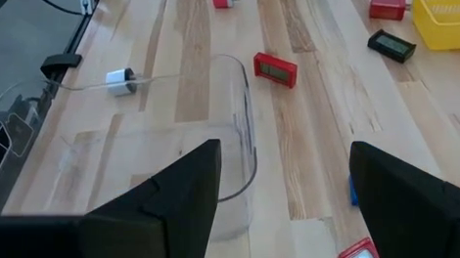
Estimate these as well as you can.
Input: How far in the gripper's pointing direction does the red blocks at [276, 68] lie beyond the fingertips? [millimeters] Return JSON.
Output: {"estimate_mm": 337}
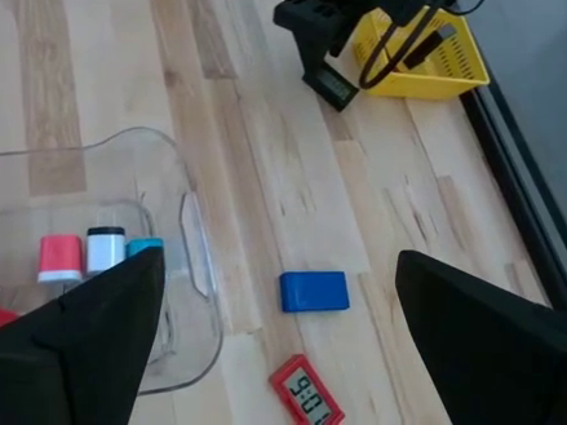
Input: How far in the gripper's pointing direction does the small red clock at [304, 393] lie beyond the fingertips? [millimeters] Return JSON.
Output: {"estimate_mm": 174}
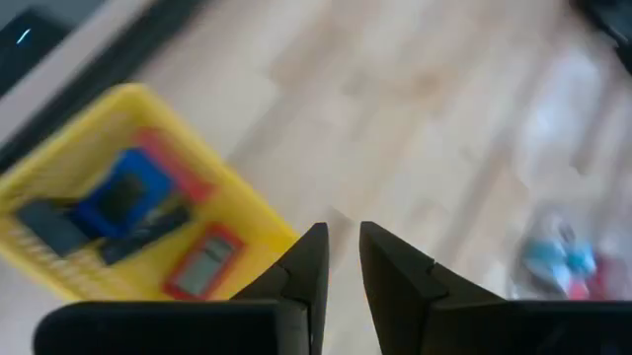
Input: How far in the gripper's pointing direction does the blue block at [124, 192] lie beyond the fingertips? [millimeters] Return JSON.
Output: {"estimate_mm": 85}
